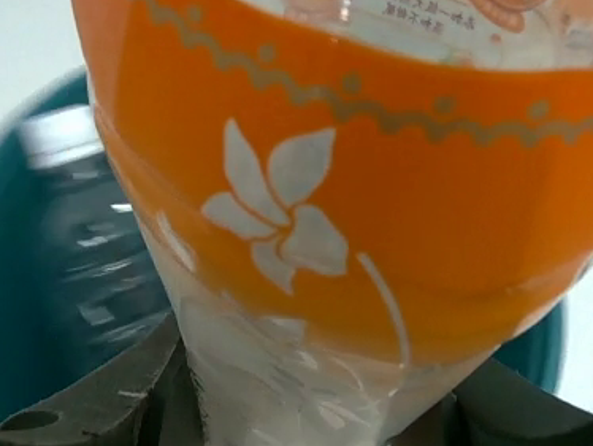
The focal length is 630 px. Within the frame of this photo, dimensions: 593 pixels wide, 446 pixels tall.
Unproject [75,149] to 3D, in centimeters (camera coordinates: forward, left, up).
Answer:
(28.2, 10.0, 3.3)

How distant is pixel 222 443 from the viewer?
0.112m

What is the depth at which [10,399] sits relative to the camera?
9.57 inches

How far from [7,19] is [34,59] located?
2.73 inches

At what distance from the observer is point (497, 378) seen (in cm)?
8.9

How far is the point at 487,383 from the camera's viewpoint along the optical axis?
0.285 ft

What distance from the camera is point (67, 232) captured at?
0.296 metres

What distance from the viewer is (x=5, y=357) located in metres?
0.254

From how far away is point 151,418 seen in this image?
0.267ft

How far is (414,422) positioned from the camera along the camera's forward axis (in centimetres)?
9.6

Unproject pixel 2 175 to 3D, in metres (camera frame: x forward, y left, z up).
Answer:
(0.262, 0.123, 0.020)
